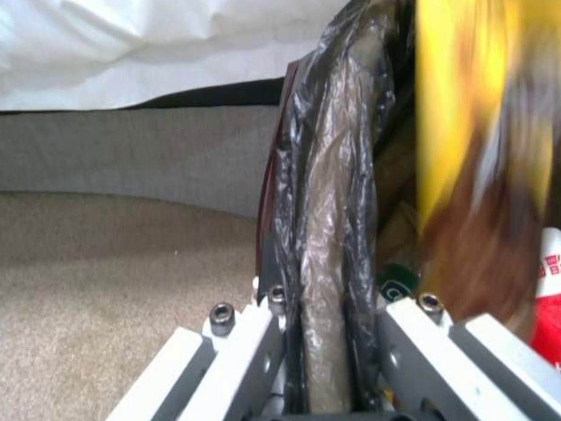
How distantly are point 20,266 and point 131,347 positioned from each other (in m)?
0.23

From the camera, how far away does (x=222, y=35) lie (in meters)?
0.29

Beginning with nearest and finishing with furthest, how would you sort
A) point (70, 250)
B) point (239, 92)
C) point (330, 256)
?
point (330, 256) → point (239, 92) → point (70, 250)

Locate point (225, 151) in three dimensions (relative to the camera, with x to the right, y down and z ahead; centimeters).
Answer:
(-8.6, -6.9, 45.7)

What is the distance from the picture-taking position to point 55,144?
0.47m

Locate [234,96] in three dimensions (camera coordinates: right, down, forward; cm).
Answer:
(-6.0, -11.1, 38.2)

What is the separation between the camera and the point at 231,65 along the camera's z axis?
0.32 m

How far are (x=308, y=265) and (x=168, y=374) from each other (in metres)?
0.05

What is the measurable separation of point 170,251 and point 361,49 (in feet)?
1.44

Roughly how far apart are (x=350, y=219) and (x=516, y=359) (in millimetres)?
54

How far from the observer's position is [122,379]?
0.38 meters

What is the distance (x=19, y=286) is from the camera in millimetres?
447

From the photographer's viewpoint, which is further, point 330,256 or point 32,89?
point 32,89

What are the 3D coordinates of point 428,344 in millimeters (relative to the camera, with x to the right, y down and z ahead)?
(40, 27, 78)

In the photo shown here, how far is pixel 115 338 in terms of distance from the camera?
0.41m

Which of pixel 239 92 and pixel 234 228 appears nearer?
pixel 239 92

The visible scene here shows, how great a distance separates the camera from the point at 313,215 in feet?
0.36

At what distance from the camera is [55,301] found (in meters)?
0.44

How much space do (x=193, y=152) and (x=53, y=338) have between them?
28.3 cm

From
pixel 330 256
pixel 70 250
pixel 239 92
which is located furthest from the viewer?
pixel 70 250

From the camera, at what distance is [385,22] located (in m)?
0.12

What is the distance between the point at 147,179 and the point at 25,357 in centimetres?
25.5

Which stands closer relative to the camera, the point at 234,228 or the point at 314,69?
the point at 314,69
